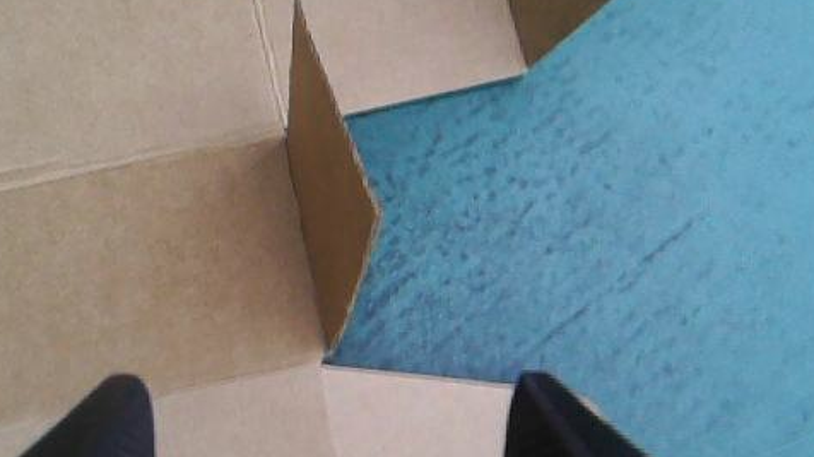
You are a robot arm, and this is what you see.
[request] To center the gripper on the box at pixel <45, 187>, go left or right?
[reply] Left.
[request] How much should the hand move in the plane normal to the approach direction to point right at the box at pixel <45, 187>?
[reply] 112 mm left, then 40 mm down.
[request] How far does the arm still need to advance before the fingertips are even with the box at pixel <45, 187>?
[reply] ~224 mm.
